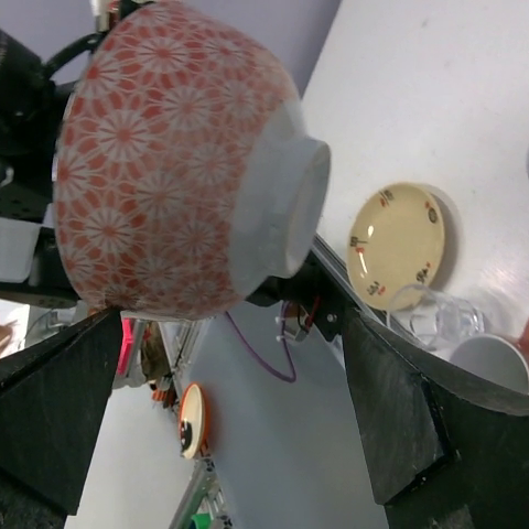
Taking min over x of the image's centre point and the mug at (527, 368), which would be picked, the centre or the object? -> the centre
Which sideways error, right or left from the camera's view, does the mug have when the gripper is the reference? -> right
